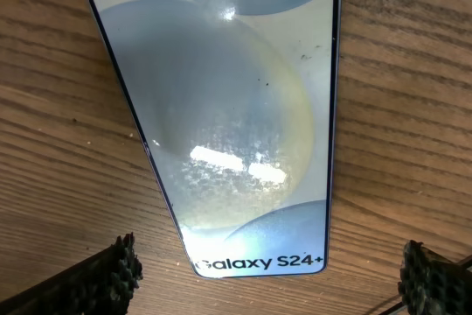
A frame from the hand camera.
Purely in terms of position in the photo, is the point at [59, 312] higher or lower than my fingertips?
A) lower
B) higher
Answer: A) lower
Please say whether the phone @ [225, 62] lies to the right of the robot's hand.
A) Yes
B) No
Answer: B) No
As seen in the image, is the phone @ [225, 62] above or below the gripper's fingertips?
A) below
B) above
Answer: B) above
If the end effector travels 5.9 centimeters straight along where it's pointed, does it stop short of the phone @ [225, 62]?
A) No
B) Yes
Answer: A) No
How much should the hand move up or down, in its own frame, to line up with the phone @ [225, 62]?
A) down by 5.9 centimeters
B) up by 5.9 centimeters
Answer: B) up by 5.9 centimeters
